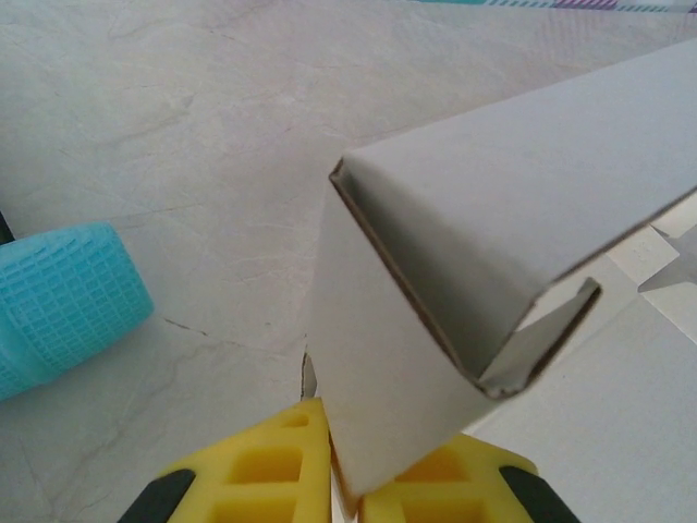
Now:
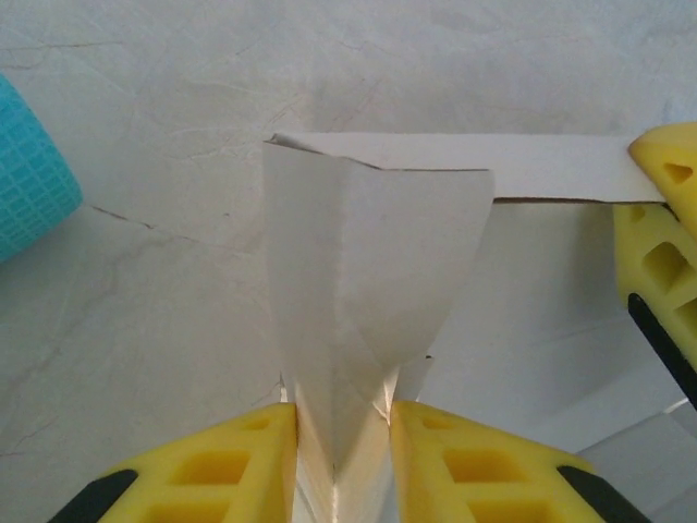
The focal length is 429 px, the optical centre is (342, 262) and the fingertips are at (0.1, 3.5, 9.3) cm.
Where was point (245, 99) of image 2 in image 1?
[290, 234]
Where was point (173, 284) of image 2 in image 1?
[219, 381]
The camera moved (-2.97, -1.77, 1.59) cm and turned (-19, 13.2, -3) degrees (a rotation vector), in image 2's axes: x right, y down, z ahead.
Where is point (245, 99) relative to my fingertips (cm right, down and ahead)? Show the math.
In image 1: (290, 234)
Lens distortion: small
Corrected for the turn = (290, 234) rotated by (19, -13.2, 3) degrees = (181, 69)
Disparity in x = 181 - 245 = -64 px
Pixels from centre = 181 - 342 = -161 px
Depth = (focal length * move right - pixels from centre * move ahead) / disparity = (429 * (-2.97) - (-161) * 1.59) / (-64) = (-1274.13 - (-255.99)) / (-64) = -1018.14 / (-64) = 15.9 cm
Right of the camera = (x - centre x) * depth / focal length = (245 - 342) * 15.9 / 429 = -3.6 cm
Down from the camera = (y - centre y) * depth / focal length = (99 - 262) * 15.9 / 429 = -6.0 cm
From the fingertips = (right, down, depth) - fingertips = (-3.6, -6.0, 15.9) - (0.1, 3.5, 9.3) = (-3.7, -9.5, 6.6) cm
Would the fingertips close on that exact spot? no
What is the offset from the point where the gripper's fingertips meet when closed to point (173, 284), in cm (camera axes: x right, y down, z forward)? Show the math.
In image 1: (219, 381)
Lens distortion: small
Corrected for the turn = (219, 381) rotated by (19, -13.2, 3) degrees = (105, 230)
Disparity in x = 105 - 173 = -68 px
Pixels from centre = 105 - 342 = -237 px
Depth = (focal length * move right - pixels from centre * move ahead) / disparity = (429 * (-2.97) - (-237) * 1.59) / (-68) = (-1274.13 - (-376.83)) / (-68) = -897.3 / (-68) = 13.2 cm
Right of the camera = (x - centre x) * depth / focal length = (173 - 342) * 13.2 / 429 = -5.2 cm
Down from the camera = (y - centre y) * depth / focal length = (284 - 262) * 13.2 / 429 = 0.7 cm
From the fingertips = (right, down, depth) - fingertips = (-5.2, 0.7, 13.2) - (0.1, 3.5, 9.3) = (-5.3, -2.8, 3.9) cm
Would the fingertips close on that exact spot? no
